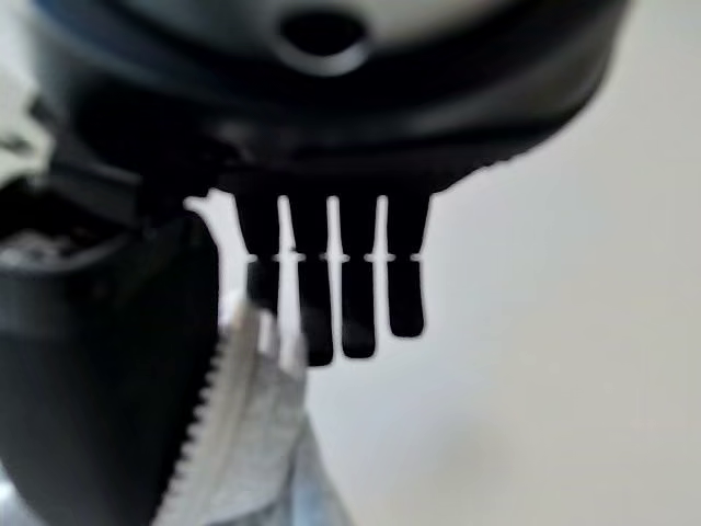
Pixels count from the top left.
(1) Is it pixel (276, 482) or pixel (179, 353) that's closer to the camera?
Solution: pixel (179, 353)
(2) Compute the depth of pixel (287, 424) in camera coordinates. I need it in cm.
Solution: 9.9
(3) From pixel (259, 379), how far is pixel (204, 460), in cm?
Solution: 2.2
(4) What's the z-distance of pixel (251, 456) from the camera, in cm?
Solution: 9.3
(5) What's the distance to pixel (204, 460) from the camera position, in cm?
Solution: 8.1
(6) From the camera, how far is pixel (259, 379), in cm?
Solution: 9.1
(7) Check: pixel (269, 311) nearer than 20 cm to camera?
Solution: Yes.
